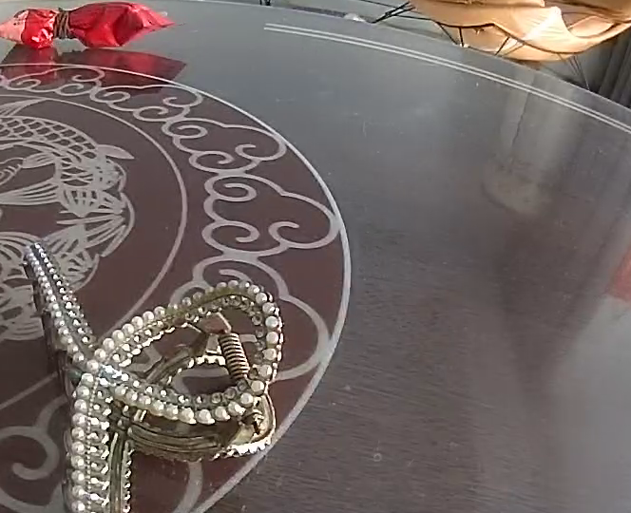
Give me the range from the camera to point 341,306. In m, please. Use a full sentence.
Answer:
Along the camera's viewing axis, point 341,306 is 0.183 m out.
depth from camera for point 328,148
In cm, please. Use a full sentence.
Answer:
The camera is separated from point 328,148 by 26.8 cm.
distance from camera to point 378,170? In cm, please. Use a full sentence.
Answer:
The estimated depth of point 378,170 from the camera is 26.0 cm.
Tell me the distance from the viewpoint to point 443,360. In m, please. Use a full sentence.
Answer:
Along the camera's viewing axis, point 443,360 is 0.174 m out.
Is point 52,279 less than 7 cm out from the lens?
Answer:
No.
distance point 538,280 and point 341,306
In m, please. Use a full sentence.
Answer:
The distance of point 538,280 from point 341,306 is about 0.090 m.
